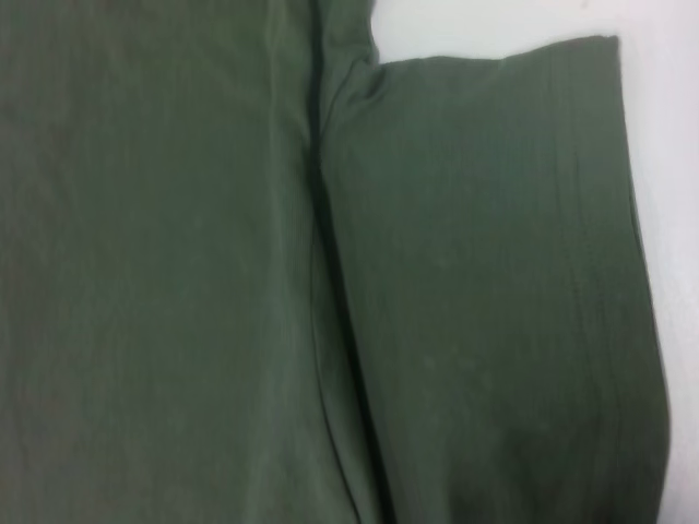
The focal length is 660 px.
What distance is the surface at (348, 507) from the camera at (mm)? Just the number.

212

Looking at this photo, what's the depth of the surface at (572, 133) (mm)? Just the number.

201

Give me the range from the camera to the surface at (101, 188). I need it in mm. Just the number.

297

